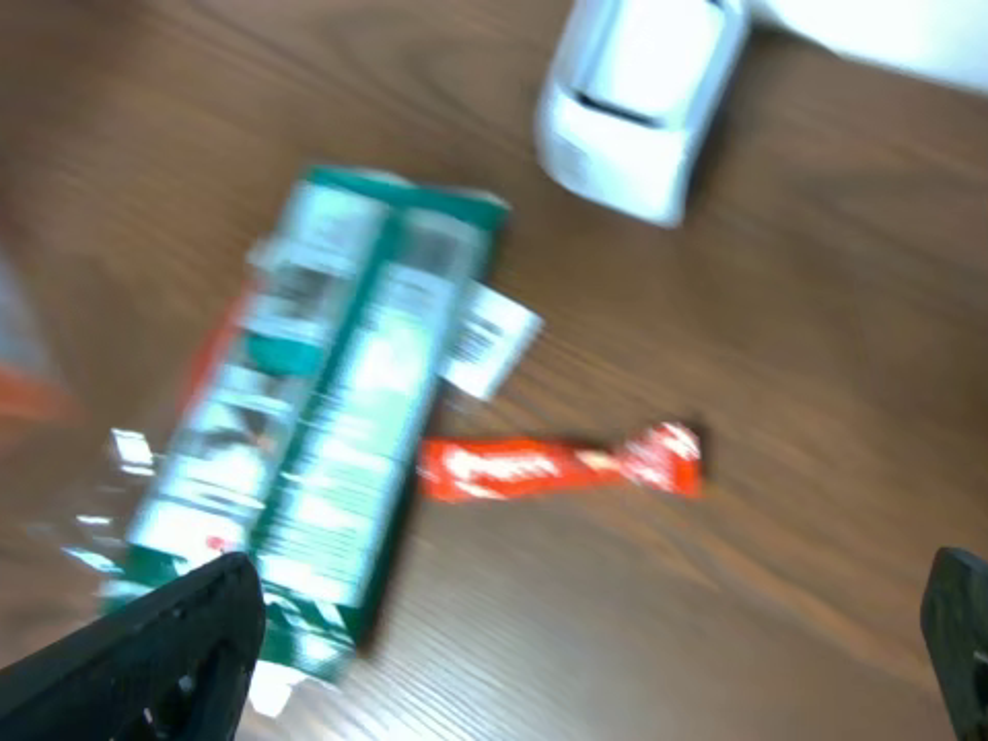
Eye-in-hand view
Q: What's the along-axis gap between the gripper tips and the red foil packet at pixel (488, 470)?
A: 9.9 inches
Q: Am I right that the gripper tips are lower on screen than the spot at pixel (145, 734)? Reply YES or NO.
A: NO
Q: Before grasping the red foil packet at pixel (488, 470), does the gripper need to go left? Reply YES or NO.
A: YES
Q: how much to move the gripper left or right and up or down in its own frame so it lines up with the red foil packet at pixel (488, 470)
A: 2.1 inches to the left; 5.6 inches down
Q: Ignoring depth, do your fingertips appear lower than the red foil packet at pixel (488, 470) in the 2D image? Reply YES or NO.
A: YES
